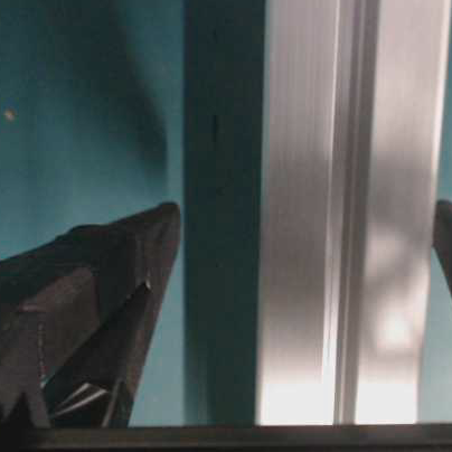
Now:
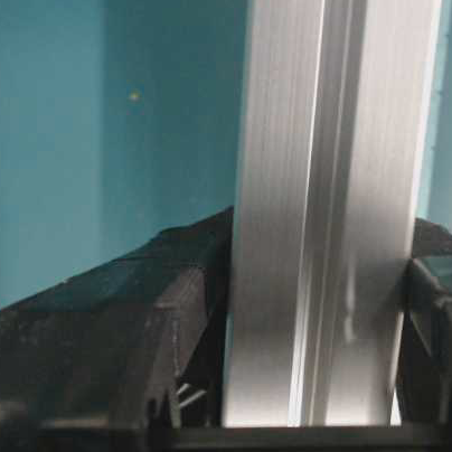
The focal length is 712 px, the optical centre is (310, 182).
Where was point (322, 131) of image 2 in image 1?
moved
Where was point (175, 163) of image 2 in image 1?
[54, 177]
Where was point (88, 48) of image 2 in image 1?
out of view
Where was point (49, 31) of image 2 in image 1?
out of view
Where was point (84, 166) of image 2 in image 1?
out of view
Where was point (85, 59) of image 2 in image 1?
out of view
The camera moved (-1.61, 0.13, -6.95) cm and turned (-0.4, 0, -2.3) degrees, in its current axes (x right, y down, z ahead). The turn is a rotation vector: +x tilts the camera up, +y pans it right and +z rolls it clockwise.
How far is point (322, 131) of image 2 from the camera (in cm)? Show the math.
In image 1: it moved, so can't triangulate
Depth ≈ 11.5 cm
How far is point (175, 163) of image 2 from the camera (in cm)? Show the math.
In image 1: (54, 177)
Lens distortion: small
Without the rotation = (54, 177) rotated by (0.4, 0, 2.3) degrees = (54, 162)
Disparity in x = 54 - 175 = -121 px
Pixels from centre = 54 - 310 = -256 px
Depth = (focal length · move right - pixels from centre · move ahead) / disparity = (712 · (-1.61) - (-256) · (-6.95)) / (-121) = (-1146.32 - 1779.2) / (-121) = -2925.52 / (-121) = 24.2 cm
